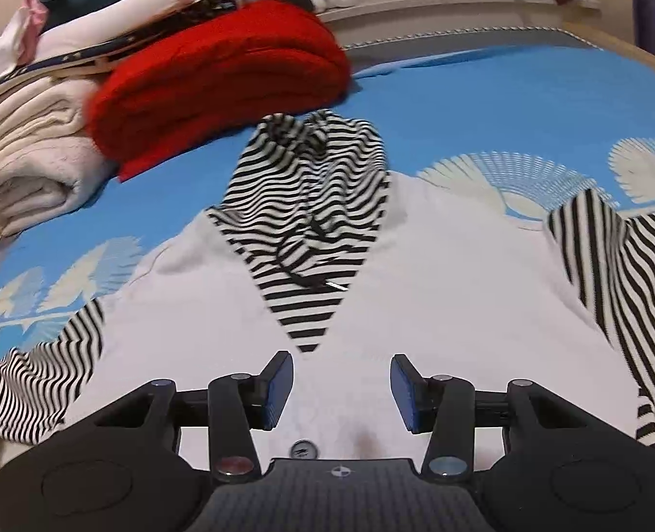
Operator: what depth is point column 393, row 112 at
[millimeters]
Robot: 594 millimeters
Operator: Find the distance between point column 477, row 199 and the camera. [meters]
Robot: 0.382 meters
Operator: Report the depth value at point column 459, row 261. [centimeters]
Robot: 30.4 centimeters
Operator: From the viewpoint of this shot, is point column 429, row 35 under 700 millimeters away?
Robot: nope
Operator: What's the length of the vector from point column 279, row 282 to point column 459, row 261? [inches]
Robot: 6.8 inches
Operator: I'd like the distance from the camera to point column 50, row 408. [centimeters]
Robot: 31.2 centimeters
